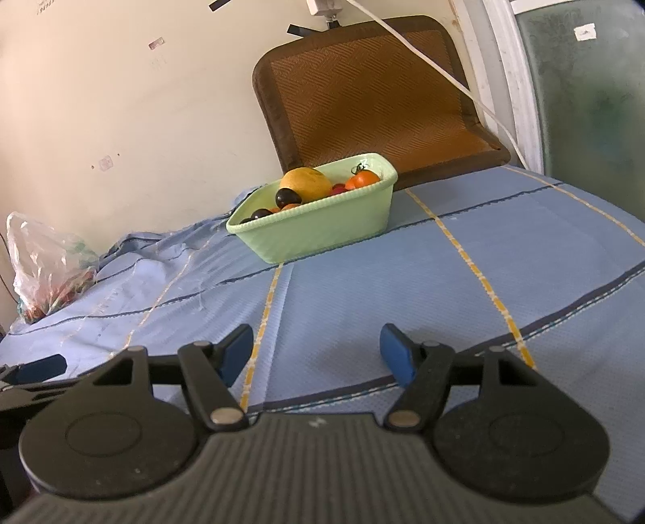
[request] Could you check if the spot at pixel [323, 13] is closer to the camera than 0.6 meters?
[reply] yes
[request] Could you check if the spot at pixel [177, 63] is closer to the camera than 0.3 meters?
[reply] no
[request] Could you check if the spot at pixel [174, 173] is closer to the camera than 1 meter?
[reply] yes
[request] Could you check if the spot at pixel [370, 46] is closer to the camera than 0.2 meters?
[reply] no
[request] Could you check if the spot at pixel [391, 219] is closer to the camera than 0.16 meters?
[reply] no
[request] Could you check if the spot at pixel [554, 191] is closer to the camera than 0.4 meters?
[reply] yes
